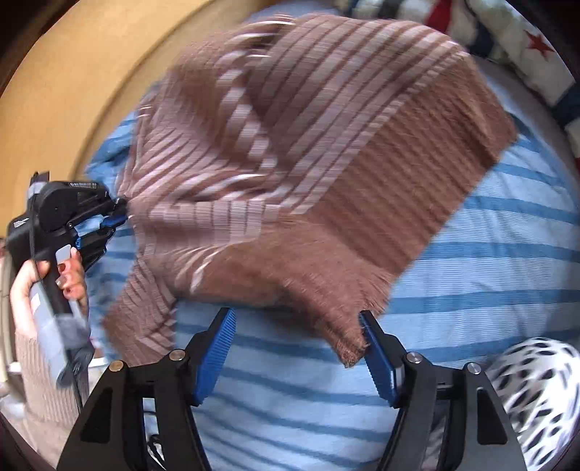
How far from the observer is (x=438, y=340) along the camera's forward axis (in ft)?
0.449

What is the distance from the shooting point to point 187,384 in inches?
2.31

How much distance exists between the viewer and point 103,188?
0.520 ft

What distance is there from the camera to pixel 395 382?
60 millimetres

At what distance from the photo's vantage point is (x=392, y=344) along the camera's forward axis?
7.8 cm

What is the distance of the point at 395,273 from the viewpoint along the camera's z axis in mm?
162
